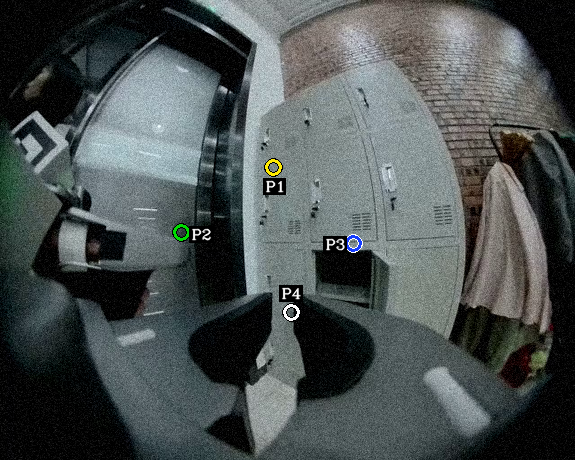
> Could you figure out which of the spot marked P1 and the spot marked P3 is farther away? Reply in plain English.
Probably the spot marked P1.
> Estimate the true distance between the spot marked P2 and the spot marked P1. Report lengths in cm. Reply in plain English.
Estimated: 60.4 cm.
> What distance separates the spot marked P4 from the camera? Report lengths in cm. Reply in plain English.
It's roughly 60.3 cm from the lens.
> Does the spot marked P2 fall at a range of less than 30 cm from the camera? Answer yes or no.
no
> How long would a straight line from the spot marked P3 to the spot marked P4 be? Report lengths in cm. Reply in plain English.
I get 44.1 cm.
